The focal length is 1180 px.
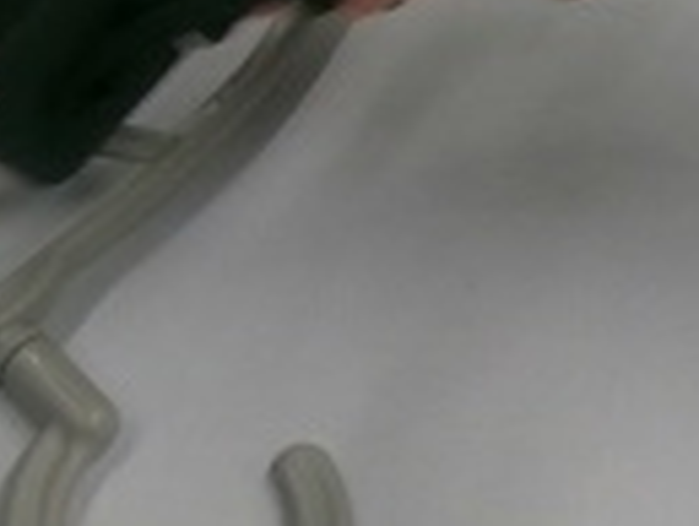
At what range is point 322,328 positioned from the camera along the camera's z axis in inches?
10.28

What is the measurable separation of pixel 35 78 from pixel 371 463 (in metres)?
0.10

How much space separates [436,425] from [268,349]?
0.04 meters

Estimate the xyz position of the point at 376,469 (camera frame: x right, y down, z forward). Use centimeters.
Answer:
(0.5, 4.2, 24.2)

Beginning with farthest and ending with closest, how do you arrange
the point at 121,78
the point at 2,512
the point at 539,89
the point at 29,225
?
the point at 539,89 → the point at 29,225 → the point at 2,512 → the point at 121,78

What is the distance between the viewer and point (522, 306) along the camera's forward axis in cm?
27.1

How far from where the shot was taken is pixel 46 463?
0.744 ft

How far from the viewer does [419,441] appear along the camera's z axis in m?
0.25

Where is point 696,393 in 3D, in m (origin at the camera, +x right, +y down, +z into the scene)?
(0.077, 0.029, 0.262)

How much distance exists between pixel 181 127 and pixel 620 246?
4.31 inches

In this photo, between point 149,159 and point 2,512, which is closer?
point 2,512

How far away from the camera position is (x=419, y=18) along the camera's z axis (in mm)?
327

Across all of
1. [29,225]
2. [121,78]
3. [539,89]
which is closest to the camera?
[121,78]

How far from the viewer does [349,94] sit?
0.31 meters

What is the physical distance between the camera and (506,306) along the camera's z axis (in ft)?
0.89

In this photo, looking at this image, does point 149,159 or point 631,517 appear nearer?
point 631,517

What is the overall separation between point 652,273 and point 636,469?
0.05m

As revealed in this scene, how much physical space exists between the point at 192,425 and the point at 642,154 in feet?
0.46

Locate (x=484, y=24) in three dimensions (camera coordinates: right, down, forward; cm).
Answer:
(3.7, -6.6, 32.9)

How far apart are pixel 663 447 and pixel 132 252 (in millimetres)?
125

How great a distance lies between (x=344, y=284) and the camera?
26.9cm

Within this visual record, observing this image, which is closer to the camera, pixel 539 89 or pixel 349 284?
pixel 349 284

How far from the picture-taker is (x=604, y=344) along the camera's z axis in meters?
0.27
